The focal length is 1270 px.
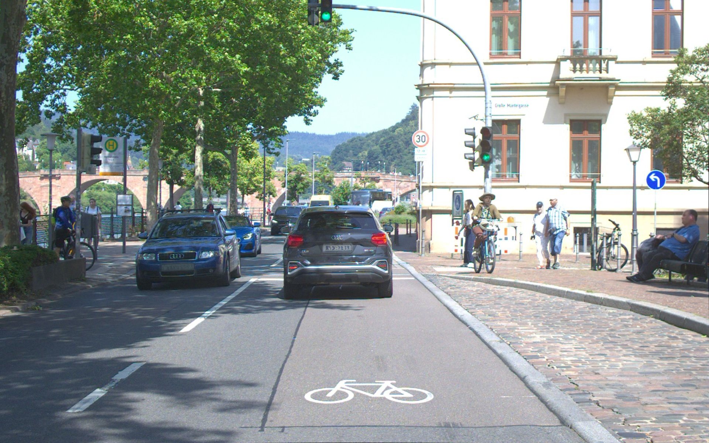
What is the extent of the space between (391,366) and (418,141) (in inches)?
1228

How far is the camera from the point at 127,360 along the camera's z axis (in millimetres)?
12579

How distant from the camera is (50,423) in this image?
893cm

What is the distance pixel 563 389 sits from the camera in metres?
10.2

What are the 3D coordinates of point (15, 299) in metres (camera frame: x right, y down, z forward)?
(-5.57, 1.36, 20.93)

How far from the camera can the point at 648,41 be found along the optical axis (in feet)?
138

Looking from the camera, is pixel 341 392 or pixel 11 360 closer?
pixel 341 392

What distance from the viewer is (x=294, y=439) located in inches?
323

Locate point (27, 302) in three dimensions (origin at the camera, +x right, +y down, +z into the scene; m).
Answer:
(-5.40, 1.41, 21.06)

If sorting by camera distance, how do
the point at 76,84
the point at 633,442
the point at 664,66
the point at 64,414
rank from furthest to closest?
1. the point at 76,84
2. the point at 664,66
3. the point at 64,414
4. the point at 633,442

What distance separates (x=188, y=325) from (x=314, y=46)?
31.7m

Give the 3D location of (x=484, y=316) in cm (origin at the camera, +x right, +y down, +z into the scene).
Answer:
(173, 129, 1653)

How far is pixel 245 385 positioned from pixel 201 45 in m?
36.6

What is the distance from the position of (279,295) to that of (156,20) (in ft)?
79.0

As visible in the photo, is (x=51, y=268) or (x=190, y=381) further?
(x=51, y=268)

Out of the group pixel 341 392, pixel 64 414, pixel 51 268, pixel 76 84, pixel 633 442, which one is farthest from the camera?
pixel 76 84

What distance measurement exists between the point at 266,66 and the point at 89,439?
3935 centimetres

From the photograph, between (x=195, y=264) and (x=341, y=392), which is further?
(x=195, y=264)

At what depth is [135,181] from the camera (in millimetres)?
37777

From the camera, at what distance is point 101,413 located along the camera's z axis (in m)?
9.30

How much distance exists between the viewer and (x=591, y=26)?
4250cm

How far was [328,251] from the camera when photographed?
1916cm

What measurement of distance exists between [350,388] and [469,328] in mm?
5029
